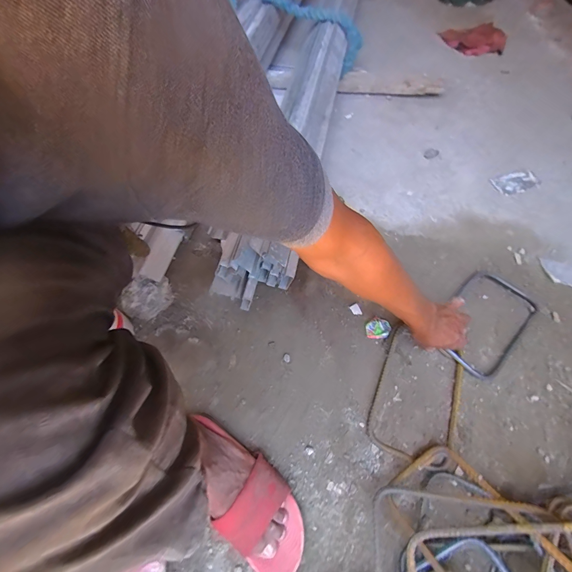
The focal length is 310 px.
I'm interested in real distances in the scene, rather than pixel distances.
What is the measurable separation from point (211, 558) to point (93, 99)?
61.1 centimetres

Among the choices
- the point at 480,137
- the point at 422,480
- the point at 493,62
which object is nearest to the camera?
the point at 422,480

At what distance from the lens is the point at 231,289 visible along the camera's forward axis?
652 millimetres

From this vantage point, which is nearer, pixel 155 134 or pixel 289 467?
pixel 155 134

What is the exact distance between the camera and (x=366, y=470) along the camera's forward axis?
52.0 cm

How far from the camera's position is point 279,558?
1.481 feet

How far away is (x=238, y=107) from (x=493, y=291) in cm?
73.5

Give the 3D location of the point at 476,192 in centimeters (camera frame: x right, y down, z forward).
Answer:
(53.3, -26.0, 85.3)

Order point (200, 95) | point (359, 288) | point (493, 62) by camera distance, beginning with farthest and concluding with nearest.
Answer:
1. point (493, 62)
2. point (359, 288)
3. point (200, 95)

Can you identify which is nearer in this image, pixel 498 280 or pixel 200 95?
pixel 200 95

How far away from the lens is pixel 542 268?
718 millimetres

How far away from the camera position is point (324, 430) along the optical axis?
1.812 ft

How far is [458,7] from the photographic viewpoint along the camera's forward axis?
1670 millimetres

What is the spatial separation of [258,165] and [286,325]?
0.482m

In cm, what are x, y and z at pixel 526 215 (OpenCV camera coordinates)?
(64.0, -18.6, 81.0)

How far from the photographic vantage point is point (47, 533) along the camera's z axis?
102mm

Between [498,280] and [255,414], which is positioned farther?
[498,280]

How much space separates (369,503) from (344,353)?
25.2cm

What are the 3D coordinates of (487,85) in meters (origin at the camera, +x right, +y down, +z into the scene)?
(0.769, -0.764, 1.163)

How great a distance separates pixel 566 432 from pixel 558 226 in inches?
20.39

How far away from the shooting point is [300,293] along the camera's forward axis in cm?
69.5

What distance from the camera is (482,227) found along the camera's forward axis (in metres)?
0.782

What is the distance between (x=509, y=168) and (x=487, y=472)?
82.4 cm
